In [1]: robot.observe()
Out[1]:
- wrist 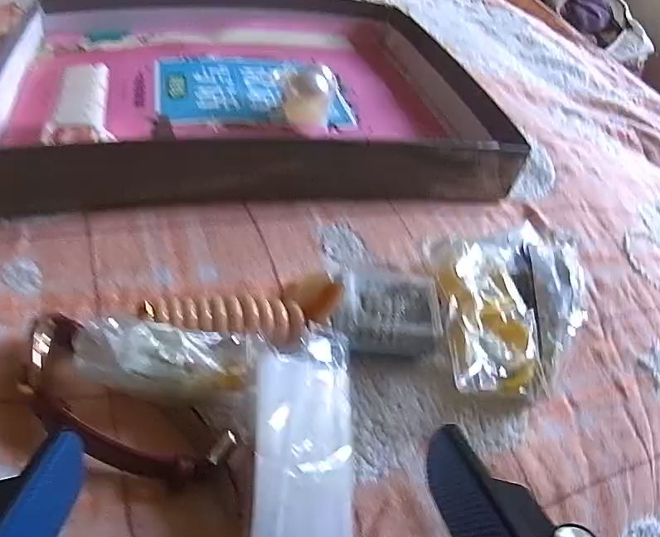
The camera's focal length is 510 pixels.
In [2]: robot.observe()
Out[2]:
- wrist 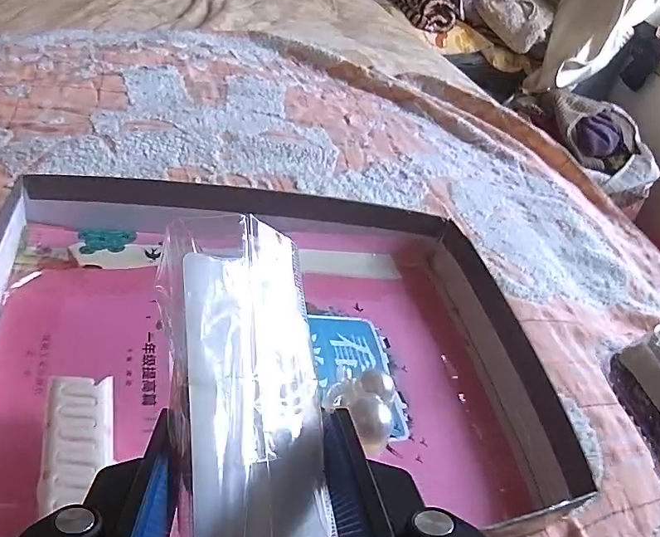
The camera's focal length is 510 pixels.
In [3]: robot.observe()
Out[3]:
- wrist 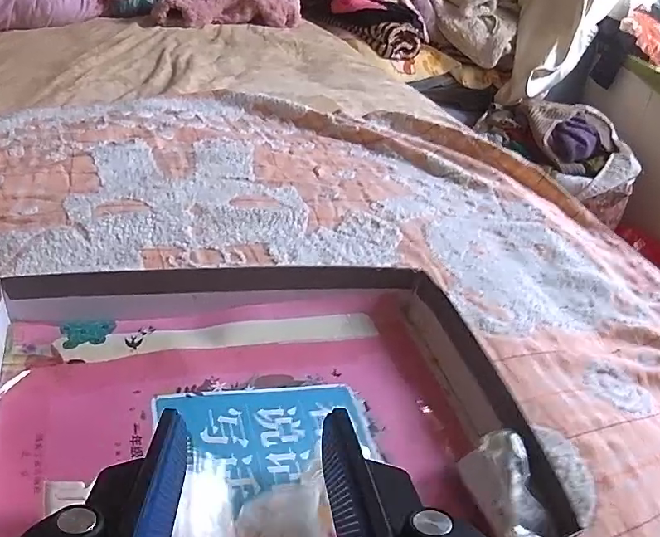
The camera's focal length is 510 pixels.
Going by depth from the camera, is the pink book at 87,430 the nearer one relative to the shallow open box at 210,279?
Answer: yes
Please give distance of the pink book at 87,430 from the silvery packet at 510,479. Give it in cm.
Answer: 22.8 cm
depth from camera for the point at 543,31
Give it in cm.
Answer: 151.6 cm
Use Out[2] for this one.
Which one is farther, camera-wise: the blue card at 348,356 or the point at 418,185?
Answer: the point at 418,185
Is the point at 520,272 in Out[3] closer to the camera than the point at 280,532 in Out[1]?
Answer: no
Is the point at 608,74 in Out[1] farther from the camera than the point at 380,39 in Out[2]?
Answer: no
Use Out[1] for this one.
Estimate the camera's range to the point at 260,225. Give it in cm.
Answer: 23.6 cm
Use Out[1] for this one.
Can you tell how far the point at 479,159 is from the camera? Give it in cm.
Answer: 26.3 cm
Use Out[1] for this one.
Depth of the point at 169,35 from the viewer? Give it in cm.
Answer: 35.7 cm
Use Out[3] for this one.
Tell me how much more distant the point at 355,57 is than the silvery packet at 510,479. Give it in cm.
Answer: 88.5 cm
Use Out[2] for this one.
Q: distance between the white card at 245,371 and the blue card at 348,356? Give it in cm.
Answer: 18.1 cm
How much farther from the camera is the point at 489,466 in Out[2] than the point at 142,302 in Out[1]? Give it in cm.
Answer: 6.4 cm
